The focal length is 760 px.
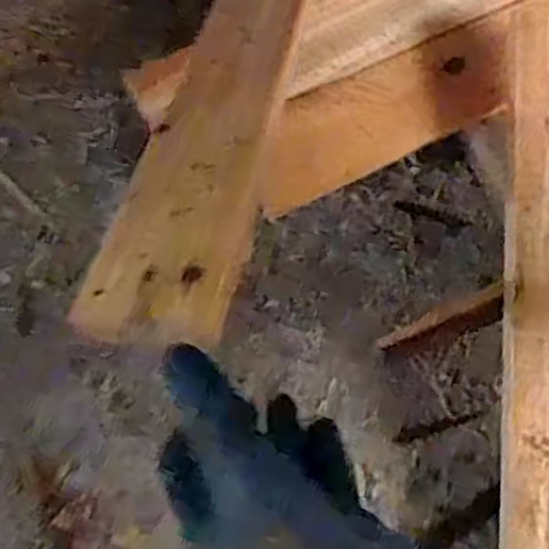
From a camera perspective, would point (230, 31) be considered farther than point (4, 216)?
No

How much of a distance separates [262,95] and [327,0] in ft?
0.330

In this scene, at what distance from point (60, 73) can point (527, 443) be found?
0.477 metres

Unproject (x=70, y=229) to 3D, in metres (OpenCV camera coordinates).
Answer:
(-0.166, -0.037, 0.611)

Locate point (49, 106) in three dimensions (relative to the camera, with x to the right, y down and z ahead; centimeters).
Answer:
(-19.3, -14.4, 64.1)

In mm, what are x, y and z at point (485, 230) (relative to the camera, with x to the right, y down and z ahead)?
(176, -37, 641)

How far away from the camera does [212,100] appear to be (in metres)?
0.528

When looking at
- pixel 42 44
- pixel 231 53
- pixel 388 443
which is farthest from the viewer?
pixel 42 44

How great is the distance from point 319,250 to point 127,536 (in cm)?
26.4

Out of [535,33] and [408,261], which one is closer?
[535,33]

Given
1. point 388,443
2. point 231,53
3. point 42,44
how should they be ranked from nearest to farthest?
point 231,53
point 388,443
point 42,44

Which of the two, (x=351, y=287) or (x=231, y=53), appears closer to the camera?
(x=231, y=53)

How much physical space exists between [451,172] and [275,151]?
0.180 metres

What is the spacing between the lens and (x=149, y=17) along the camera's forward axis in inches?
26.09

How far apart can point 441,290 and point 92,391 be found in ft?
0.949

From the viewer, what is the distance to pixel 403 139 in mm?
582

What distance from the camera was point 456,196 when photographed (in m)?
0.643

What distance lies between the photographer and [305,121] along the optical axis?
1.825 ft

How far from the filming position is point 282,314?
609 mm

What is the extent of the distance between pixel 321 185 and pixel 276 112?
0.063m

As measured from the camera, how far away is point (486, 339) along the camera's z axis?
61.2 cm

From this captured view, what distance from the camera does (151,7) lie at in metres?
0.664

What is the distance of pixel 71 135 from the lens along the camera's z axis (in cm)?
63.5
